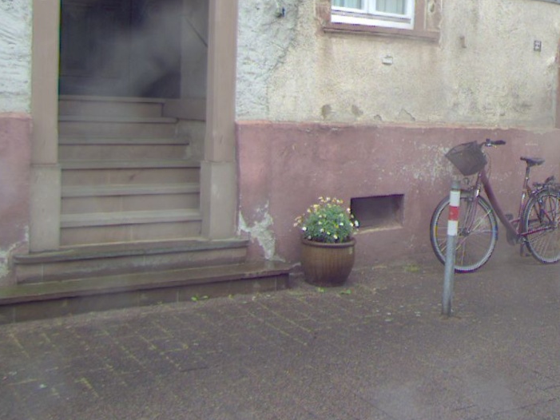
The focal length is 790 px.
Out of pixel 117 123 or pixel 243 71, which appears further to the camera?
pixel 117 123

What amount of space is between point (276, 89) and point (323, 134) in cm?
57

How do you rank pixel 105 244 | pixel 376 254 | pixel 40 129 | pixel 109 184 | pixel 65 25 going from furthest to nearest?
1. pixel 65 25
2. pixel 376 254
3. pixel 109 184
4. pixel 105 244
5. pixel 40 129

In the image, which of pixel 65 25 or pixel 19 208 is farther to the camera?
pixel 65 25

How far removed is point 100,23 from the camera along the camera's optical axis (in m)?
7.62

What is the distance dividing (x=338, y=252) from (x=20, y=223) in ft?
7.56

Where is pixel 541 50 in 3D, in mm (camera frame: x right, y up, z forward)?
(2730, 1595, 7855)

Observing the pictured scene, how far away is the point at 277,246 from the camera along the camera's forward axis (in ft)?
21.5

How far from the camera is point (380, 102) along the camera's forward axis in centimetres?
695

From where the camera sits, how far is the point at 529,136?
777 cm

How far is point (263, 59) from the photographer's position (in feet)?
21.0

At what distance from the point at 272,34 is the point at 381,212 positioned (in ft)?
6.14

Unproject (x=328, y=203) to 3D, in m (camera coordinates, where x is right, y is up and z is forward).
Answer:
(0.41, 0.05, 6.44)

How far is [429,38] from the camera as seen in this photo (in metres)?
7.11

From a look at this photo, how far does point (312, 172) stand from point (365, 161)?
510 mm

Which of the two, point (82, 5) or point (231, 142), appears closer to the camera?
point (231, 142)

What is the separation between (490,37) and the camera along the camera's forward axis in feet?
24.5

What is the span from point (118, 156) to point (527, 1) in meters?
4.24

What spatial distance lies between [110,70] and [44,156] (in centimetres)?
147

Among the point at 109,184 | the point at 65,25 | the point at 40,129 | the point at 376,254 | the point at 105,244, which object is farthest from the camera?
the point at 65,25

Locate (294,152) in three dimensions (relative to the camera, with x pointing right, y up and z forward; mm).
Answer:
(130, 453, 6561)

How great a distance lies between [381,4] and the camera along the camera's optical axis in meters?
7.19

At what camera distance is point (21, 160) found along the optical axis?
5.61 m
